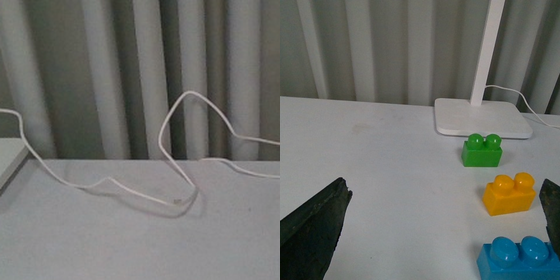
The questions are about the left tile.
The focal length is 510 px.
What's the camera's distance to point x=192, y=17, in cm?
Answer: approx. 55.9 centimetres
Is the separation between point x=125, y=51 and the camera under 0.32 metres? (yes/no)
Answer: no
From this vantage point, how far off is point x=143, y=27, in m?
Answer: approx. 0.576 metres
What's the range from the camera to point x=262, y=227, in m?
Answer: approx. 0.465 metres
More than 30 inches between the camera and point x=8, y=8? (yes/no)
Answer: no
